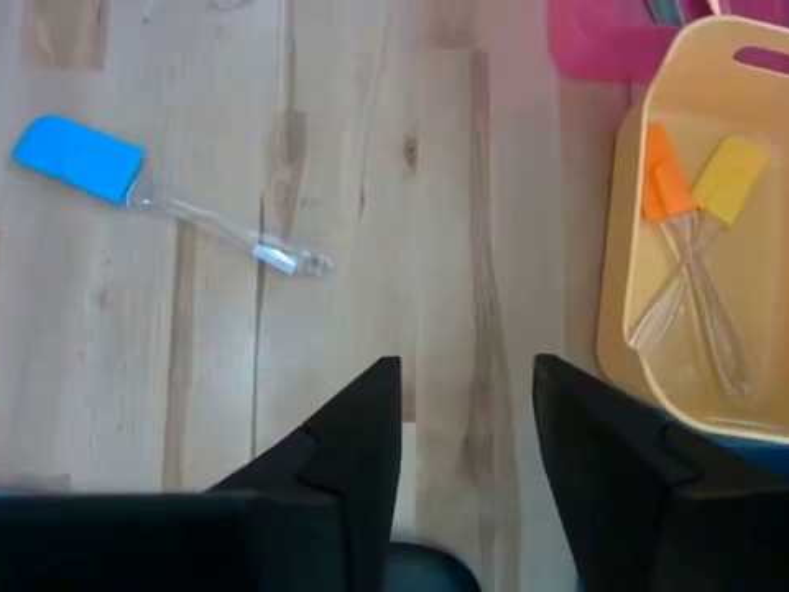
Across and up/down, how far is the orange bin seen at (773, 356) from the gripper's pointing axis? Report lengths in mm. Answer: It's 201 millimeters to the right and 94 millimeters down in the gripper's frame.
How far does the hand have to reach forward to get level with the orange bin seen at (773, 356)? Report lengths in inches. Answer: Something like 8 inches.
